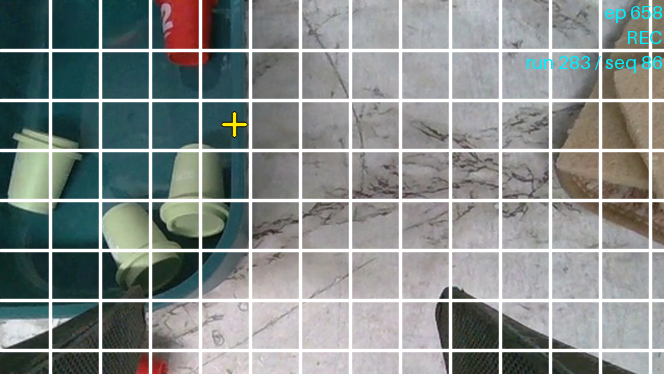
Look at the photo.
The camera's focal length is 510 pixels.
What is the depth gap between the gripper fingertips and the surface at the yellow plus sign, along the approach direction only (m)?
The surface at the yellow plus sign: 0.104m.

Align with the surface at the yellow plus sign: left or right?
Left, that's it.

